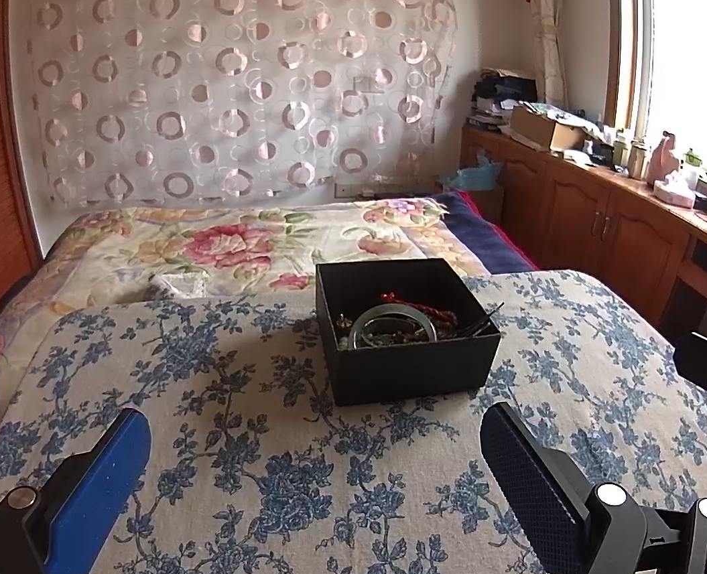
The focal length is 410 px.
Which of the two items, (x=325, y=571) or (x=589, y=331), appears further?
(x=589, y=331)

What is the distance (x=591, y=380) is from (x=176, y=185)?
6.818 ft

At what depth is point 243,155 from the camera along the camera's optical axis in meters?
1.998

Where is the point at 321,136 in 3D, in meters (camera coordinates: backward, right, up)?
(-2.061, -0.159, 0.791)

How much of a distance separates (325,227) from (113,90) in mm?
1365

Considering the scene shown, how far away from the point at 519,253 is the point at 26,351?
1.347 m

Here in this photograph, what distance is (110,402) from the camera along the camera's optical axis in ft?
0.924

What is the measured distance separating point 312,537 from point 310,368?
0.154 meters

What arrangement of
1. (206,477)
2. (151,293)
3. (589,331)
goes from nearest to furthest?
(206,477) → (589,331) → (151,293)

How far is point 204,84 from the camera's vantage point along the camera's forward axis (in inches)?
69.17

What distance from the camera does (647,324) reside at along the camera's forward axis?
0.415m

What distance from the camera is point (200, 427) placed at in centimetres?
27.3

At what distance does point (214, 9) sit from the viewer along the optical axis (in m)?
1.583

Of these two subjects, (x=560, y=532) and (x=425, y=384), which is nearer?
(x=560, y=532)

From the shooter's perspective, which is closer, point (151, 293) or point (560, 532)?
point (560, 532)

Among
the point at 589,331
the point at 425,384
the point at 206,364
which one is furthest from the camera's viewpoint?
the point at 589,331

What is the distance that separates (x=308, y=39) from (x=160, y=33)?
0.738m

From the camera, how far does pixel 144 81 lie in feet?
5.428

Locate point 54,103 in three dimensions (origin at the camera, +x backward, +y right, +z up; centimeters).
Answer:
(-153.3, -149.0, 95.4)

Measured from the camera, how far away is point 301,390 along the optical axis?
0.315 metres

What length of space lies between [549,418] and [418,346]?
0.430ft

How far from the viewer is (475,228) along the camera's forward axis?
1.366 metres

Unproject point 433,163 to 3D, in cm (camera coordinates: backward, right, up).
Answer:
(-227.3, 47.0, 70.6)
